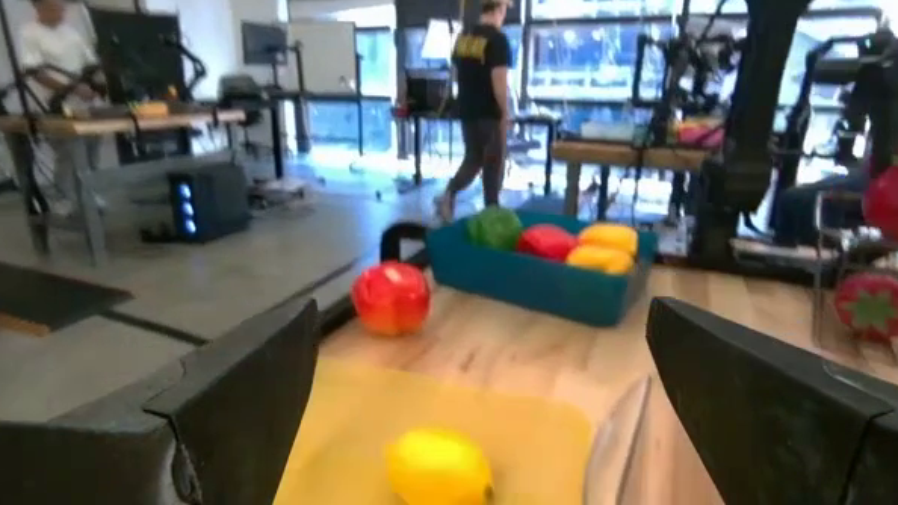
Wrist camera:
Question: What is the full left/right, up/down, forward/back move of the jaws toward the lemon near x=439, y=469? No need to be exact. Answer in a sentence.
Answer: Relative to the jaws and in their own frame, the lemon near x=439, y=469 is 0 in to the left, 6 in down and 5 in forward.

